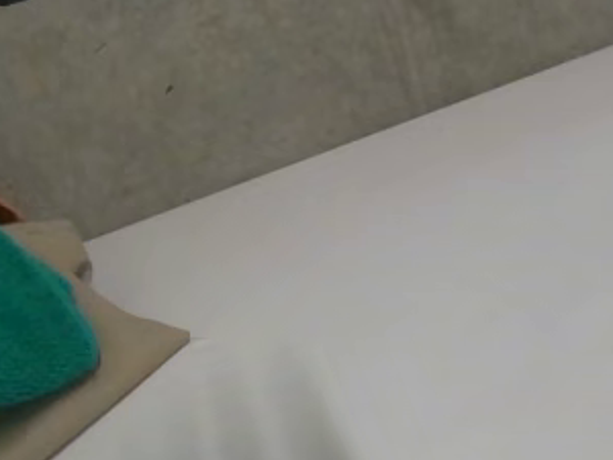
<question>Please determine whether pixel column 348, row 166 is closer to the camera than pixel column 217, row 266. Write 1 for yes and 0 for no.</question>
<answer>0</answer>
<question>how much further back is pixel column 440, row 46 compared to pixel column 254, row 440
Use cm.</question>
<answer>approximately 37.3 centimeters</answer>
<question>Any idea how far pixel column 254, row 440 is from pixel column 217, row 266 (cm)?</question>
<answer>approximately 21.1 centimeters</answer>
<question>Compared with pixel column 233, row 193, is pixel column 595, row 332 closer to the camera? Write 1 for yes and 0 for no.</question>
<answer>1</answer>
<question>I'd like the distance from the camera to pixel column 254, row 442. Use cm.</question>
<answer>approximately 34.5 centimeters</answer>
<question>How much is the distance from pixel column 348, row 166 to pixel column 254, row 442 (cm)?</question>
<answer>approximately 34.8 centimeters</answer>
